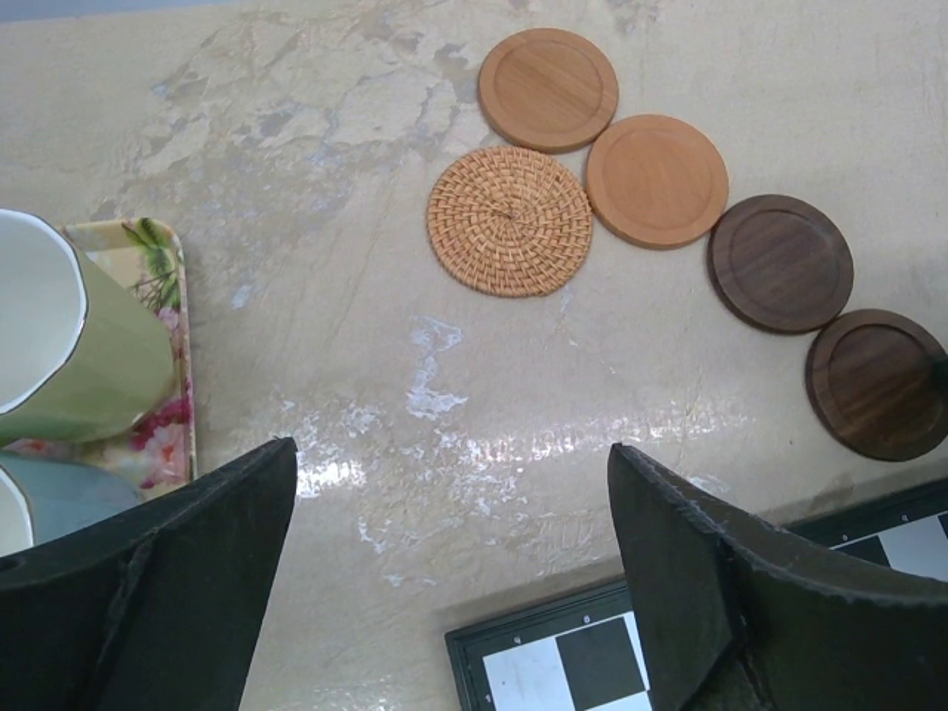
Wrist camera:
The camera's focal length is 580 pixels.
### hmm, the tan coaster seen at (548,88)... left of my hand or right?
Right

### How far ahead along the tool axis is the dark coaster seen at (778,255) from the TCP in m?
0.197 m

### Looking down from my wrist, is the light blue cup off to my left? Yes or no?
Yes

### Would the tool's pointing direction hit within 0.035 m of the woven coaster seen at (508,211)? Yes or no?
No

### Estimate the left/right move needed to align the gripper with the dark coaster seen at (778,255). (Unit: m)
0.189 m to the right

